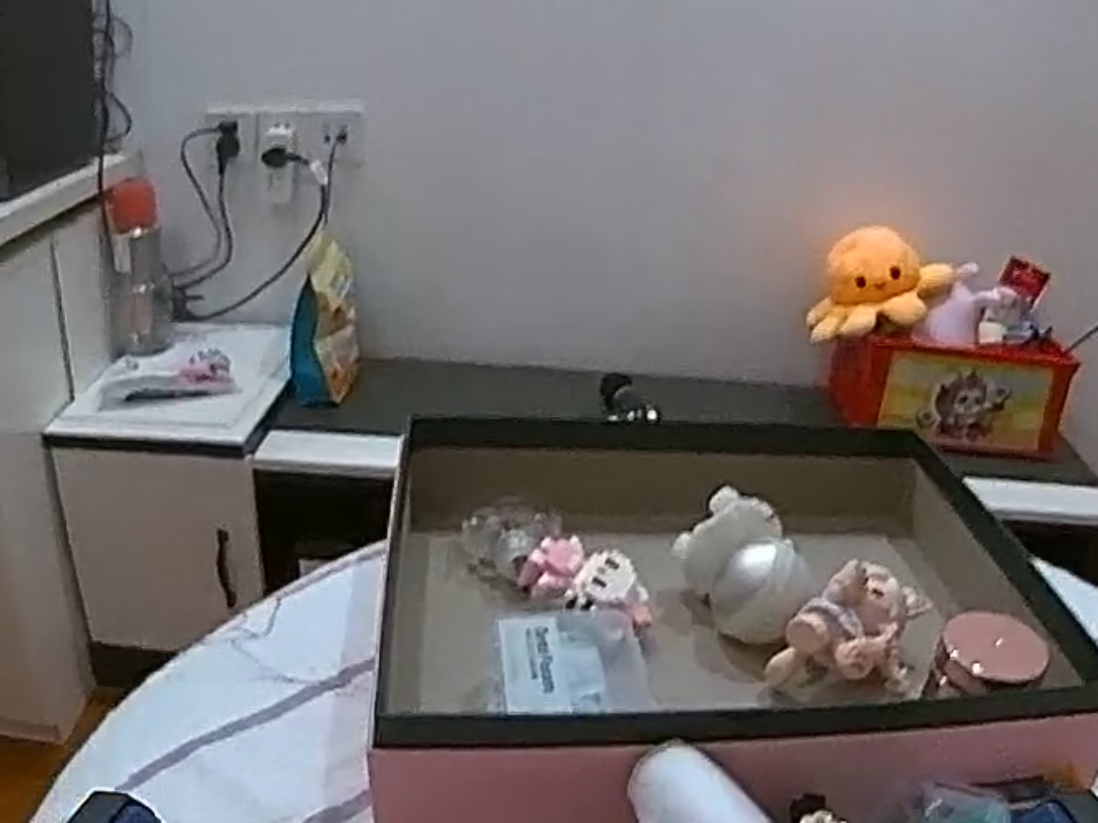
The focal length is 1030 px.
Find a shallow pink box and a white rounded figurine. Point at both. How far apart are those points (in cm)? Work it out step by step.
Shallow pink box: pixel (463, 772), depth ~ 32.8 cm
White rounded figurine: pixel (769, 584), depth ~ 43.3 cm
Gap in the image plane ~ 13.1 cm
Depth gap = 43.3 - 32.8 = 10.5 cm
Straight-line distance = sqrt(gap in the image plane**2 + depth gap**2) = sqrt(13.1**2 + 10.5**2) = 16.8 cm
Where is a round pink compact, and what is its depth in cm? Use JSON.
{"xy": [990, 652], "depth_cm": 37.0}
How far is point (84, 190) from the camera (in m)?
1.284
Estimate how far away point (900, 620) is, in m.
0.435
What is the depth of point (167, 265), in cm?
151.0
